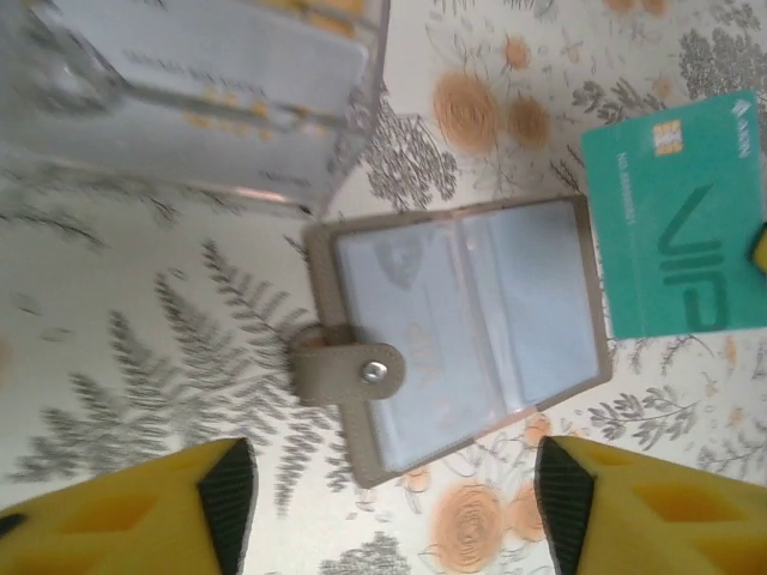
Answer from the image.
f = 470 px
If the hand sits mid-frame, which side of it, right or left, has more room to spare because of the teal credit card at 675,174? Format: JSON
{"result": "left"}
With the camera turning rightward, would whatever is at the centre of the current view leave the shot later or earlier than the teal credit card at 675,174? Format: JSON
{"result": "earlier"}
